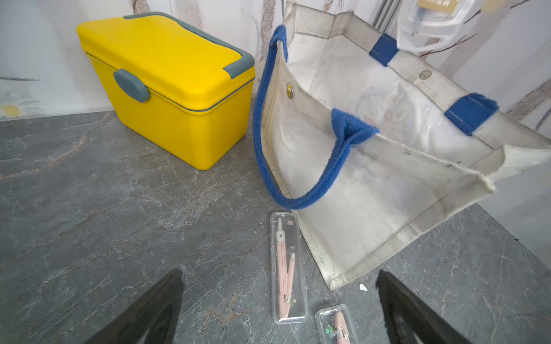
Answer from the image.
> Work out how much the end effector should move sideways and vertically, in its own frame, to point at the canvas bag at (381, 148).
right: 0.072 m; up: 0.039 m
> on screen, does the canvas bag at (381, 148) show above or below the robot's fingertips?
above
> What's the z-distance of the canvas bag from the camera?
roughly 0.138 m
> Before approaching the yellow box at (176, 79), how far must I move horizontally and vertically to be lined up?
left: 0.125 m; up: 0.074 m
